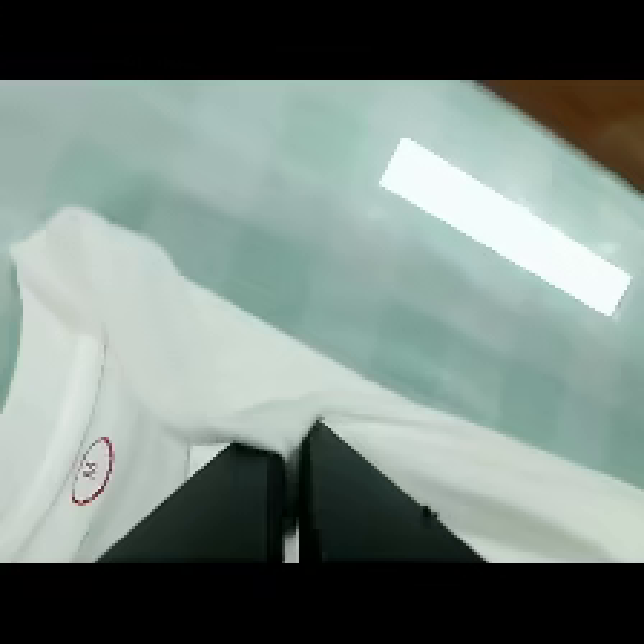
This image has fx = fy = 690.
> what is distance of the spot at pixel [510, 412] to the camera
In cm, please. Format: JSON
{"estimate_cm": 34.1}
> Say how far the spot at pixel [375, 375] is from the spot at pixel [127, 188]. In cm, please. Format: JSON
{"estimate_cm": 13.3}
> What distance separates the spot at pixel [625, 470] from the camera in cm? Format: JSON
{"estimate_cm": 36.8}
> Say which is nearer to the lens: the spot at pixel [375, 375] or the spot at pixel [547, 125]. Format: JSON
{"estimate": "spot at pixel [375, 375]"}
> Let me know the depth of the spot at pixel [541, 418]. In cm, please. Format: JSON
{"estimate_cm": 34.9}
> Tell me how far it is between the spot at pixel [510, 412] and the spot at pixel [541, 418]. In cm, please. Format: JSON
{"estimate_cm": 2.0}
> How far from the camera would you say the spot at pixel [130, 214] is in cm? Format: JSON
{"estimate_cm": 27.4}
